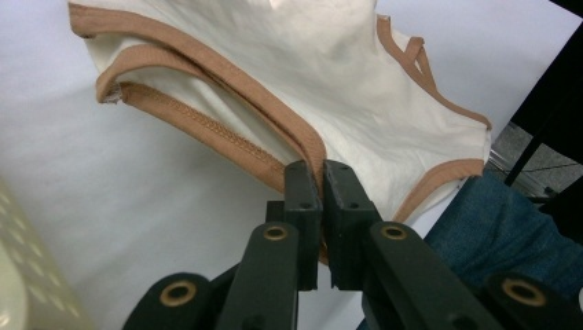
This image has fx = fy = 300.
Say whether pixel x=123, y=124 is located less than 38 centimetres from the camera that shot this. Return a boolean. true
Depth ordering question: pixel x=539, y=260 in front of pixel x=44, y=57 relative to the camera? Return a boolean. false
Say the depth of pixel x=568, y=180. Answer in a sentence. The picture puts pixel x=568, y=180 at a depth of 116.8 centimetres.
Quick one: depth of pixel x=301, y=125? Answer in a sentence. In camera coordinates, pixel x=301, y=125 has a depth of 12.0 centimetres.
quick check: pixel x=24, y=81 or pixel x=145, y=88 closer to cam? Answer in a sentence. Of pixel x=24, y=81 and pixel x=145, y=88, nearest the camera position is pixel x=145, y=88.
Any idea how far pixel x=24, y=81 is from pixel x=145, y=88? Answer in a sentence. The segment joining pixel x=24, y=81 and pixel x=145, y=88 has a length of 13.4 centimetres.
